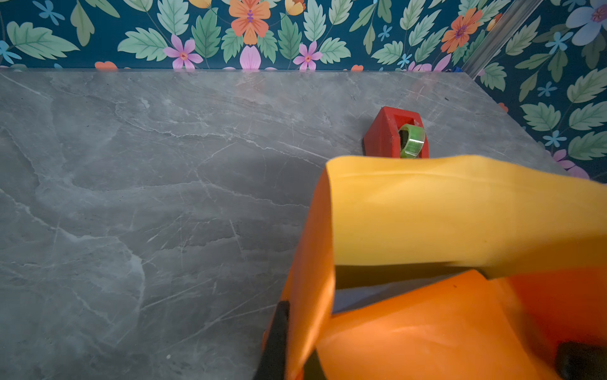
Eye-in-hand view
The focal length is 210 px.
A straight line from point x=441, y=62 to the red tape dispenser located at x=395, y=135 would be 429 mm long.
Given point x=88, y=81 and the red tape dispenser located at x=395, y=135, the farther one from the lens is point x=88, y=81.
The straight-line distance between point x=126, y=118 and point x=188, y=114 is 82 mm.
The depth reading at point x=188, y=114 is 330 mm.
